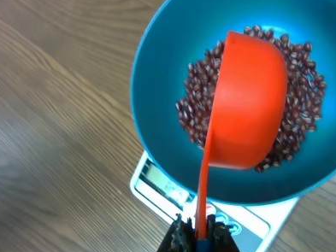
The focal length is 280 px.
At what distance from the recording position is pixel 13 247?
403mm

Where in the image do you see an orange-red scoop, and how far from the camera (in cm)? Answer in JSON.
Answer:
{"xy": [248, 101], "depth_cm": 10.0}

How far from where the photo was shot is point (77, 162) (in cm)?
36.8

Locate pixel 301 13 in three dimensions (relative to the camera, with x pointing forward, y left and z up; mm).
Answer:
(202, -102, 87)

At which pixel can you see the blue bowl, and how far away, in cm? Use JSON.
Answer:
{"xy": [157, 76], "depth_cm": 23.4}

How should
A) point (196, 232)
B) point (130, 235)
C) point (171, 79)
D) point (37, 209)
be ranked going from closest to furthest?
point (196, 232)
point (171, 79)
point (130, 235)
point (37, 209)

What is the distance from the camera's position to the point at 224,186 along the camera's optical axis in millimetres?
199

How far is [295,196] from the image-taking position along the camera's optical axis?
150 millimetres

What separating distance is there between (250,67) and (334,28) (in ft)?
0.415

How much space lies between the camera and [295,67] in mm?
212

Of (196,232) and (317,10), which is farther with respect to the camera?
(317,10)

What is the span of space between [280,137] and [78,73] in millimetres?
283

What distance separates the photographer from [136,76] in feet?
0.711

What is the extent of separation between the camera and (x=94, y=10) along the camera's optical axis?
0.390m

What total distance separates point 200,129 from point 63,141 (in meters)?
0.223

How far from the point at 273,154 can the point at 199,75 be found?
9.3cm

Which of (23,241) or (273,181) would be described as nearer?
(273,181)

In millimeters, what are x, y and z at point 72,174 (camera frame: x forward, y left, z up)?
(370, 119, -62)

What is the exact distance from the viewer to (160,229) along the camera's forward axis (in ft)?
0.989
